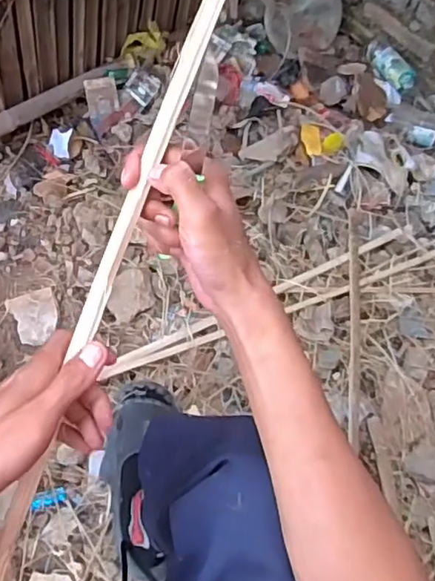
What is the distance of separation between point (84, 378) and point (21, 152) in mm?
1029

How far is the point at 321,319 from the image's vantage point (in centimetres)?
117.7

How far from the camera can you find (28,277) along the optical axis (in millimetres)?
1118

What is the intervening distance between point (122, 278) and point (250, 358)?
0.74 m

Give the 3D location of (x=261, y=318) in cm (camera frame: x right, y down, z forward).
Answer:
(2.7, 1.8, 42.0)

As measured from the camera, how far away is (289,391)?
1.391 feet

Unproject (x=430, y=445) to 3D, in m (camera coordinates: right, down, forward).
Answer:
(0.370, 0.274, 1.156)

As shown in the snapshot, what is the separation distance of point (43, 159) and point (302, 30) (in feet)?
2.63

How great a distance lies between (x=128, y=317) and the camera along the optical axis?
43.69 inches

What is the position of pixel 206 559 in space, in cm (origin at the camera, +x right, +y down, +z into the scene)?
(-1.5, 22.1, 50.1)

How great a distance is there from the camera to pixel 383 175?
1.40 m

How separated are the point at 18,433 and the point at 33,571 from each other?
67.8 centimetres

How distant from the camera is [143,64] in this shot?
4.386 ft

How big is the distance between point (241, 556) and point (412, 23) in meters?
1.42

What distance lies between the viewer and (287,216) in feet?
4.18

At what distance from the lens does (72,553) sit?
0.92m

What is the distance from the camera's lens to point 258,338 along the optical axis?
0.42m
